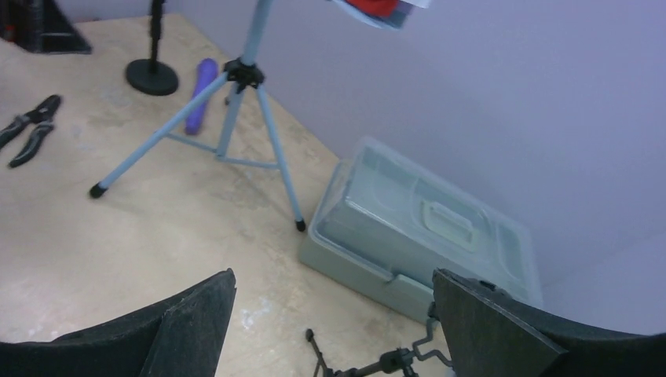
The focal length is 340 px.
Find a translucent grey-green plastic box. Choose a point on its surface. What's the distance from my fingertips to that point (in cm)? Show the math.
Where the fingertips would meet: at (333, 276), depth ≈ 14.6 cm
Translucent grey-green plastic box: at (425, 228), depth ≈ 55.6 cm
Forward = object depth - fingertip depth = 55.6 - 14.6 = 41.0 cm
Right of the fingertips ≈ 14.3 cm
Down from the fingertips ≈ 2.2 cm
Distance = √(forward² + right² + down²) = √(41.0² + 14.3² + 2.2²) = 43.5 cm
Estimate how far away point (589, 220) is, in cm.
63.5
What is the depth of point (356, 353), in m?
0.607
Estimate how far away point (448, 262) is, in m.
0.549
